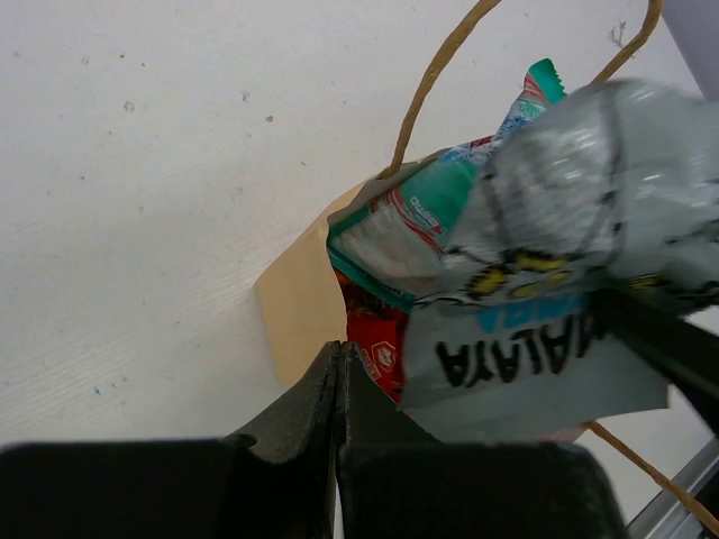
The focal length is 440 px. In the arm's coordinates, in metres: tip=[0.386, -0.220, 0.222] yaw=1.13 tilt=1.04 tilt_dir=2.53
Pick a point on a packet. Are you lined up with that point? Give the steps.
Packet: pixel (385, 246)
Going straight down, the gripper lands at: (280, 348)
Gap right in the image: about 0.027 m
Gap up in the image: about 0.044 m
Image right, in the arm's axes = (cos(yaw), sin(yaw)) = (cos(1.13), sin(1.13)) = (0.427, 0.904)
Image up, in the arm's axes = (-sin(yaw), cos(yaw)) = (-0.904, 0.427)
Move = gap right * image right + gap up * image up = 0.027 * (0.427, 0.904) + 0.044 * (-0.904, 0.427) = (-0.028, 0.043) m
Goal = tip + move = (0.386, -0.220) + (-0.028, 0.043) = (0.358, -0.177) m
Distance to move = sqrt((-0.028)^2 + 0.043^2) = 0.051 m
Lined up (within 0.02 m)? 0.051 >= 0.02, so no
